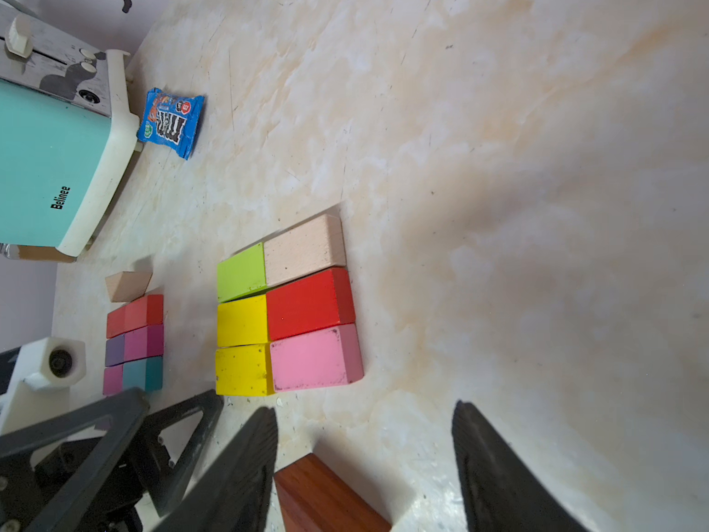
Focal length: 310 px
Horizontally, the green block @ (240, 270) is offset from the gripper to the left.
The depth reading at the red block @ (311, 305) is seven inches.
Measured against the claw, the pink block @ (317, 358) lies left.
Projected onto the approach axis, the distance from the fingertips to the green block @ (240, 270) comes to five inches.
